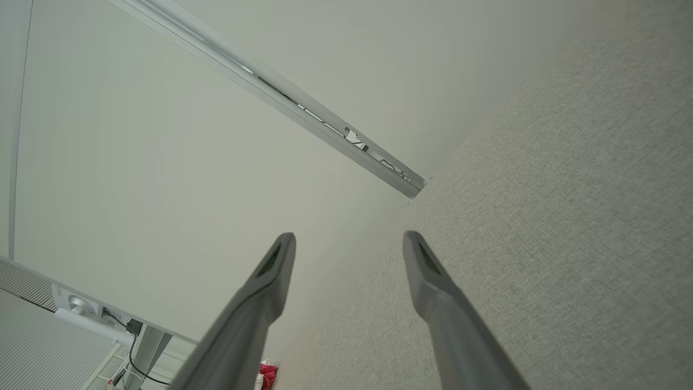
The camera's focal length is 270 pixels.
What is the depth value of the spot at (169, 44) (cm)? About 60.8 centimetres
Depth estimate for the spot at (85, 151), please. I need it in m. About 0.731 metres
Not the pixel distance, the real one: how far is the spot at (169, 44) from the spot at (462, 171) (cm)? About 71.1 centimetres
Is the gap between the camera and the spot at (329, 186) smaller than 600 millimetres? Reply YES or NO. NO
